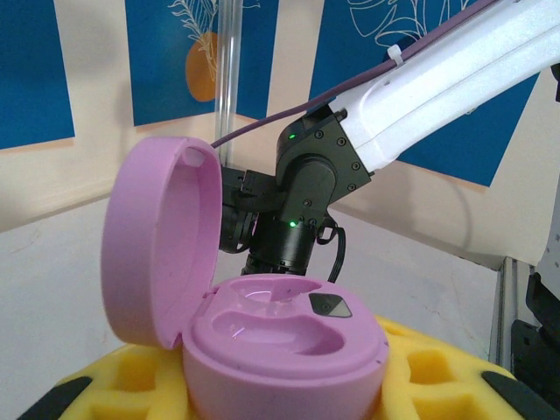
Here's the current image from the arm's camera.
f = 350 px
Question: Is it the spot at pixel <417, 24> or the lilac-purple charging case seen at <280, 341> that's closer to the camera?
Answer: the lilac-purple charging case seen at <280, 341>

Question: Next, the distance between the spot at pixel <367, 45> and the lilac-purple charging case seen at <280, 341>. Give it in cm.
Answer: approx. 74.7cm

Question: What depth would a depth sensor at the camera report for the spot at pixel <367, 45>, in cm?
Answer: approx. 69.9cm

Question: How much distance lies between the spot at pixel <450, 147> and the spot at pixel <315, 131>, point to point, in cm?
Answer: approx. 53.4cm

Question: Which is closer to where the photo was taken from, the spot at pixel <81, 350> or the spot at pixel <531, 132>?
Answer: the spot at pixel <81, 350>

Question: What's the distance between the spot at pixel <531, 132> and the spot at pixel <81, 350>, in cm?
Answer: approx. 75.9cm

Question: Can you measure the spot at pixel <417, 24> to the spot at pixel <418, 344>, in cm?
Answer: approx. 71.6cm

